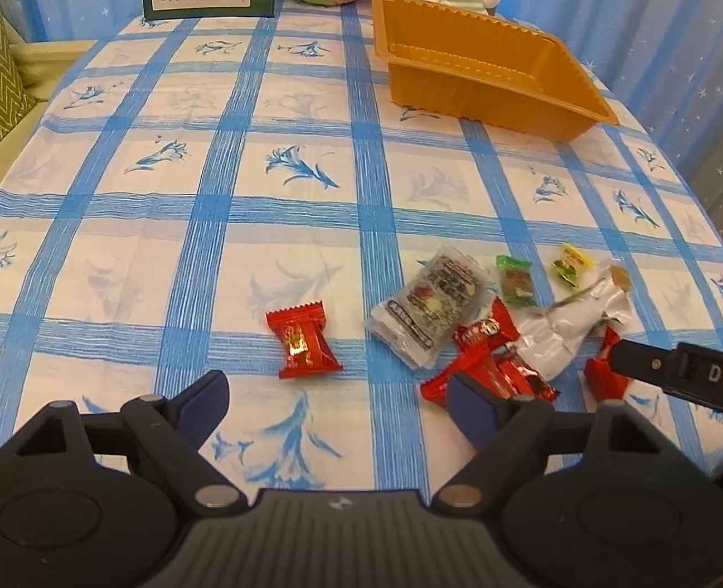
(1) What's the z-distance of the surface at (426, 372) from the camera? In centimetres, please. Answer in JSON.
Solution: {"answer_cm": 23.8}
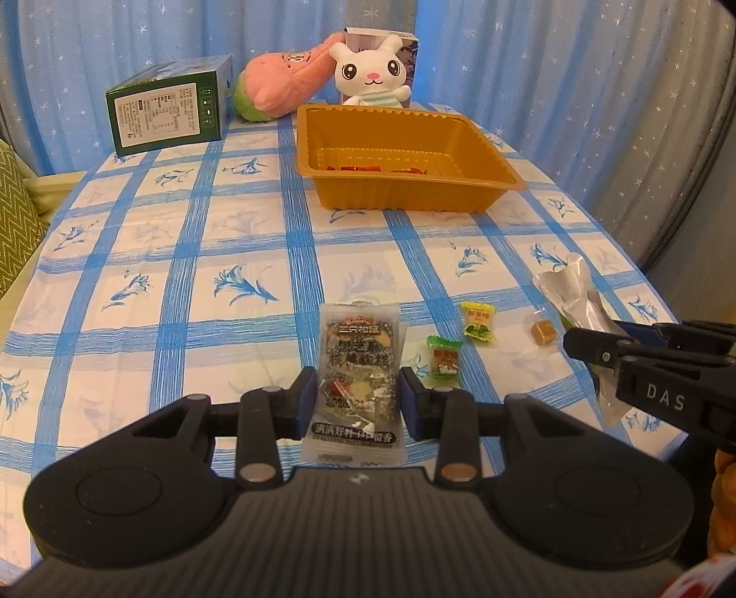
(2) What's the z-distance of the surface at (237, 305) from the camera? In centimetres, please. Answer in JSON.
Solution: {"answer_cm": 28.4}
